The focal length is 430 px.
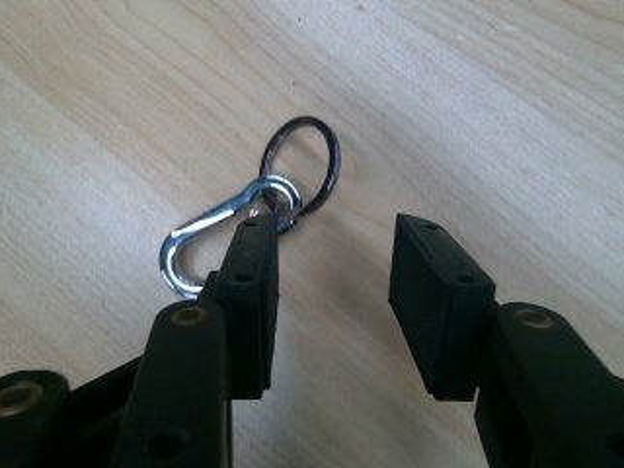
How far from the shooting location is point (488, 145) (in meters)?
0.128

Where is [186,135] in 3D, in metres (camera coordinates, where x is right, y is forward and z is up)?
(-0.040, 0.135, 0.032)

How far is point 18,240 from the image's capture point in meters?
0.137

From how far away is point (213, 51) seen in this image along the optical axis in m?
0.135

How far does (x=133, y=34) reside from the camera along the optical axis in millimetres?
138

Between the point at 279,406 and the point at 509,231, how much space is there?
0.284 ft

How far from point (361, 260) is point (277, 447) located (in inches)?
2.44

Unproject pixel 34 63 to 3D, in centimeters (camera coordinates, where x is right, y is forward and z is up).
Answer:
(-9.4, 14.0, 5.8)

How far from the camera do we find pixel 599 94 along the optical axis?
12.6cm

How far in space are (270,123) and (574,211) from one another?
94 mm

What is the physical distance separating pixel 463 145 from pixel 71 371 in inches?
5.57

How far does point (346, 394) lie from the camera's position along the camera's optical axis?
127 mm

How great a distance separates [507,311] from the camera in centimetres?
7.3

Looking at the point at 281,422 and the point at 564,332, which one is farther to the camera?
the point at 281,422

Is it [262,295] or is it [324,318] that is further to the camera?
[324,318]

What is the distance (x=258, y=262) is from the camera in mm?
78

